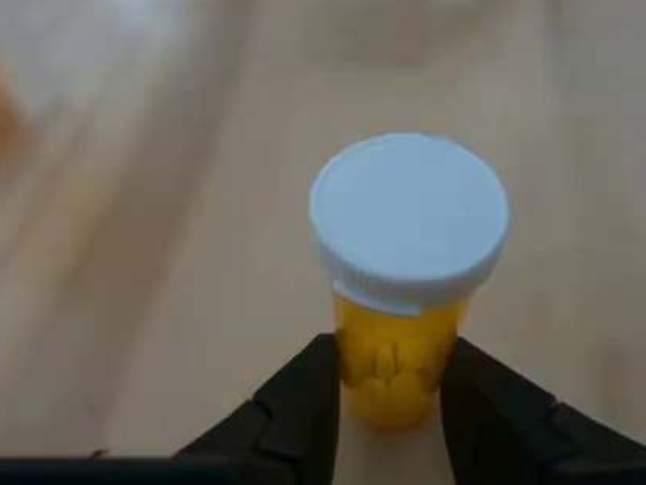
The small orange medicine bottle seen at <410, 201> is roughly 2 centimetres across.
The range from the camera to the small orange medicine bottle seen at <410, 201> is 7 centimetres.
